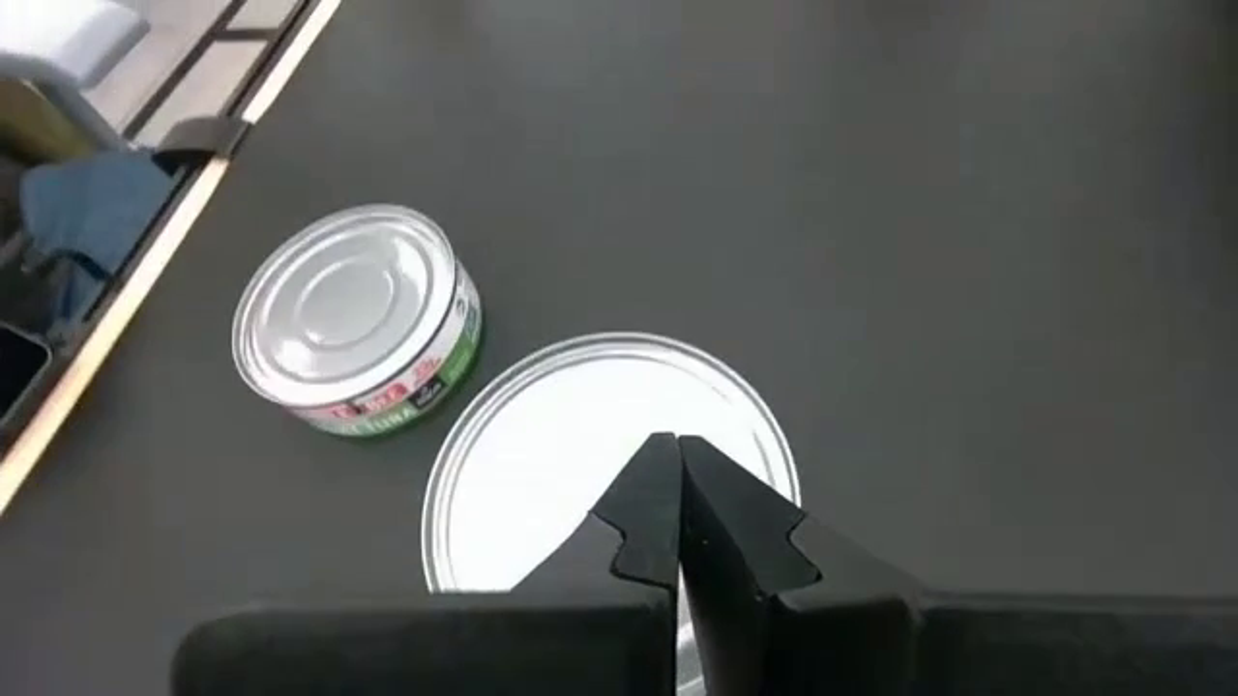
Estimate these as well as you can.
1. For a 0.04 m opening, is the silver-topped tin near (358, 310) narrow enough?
no
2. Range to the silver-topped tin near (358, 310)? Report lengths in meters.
0.223
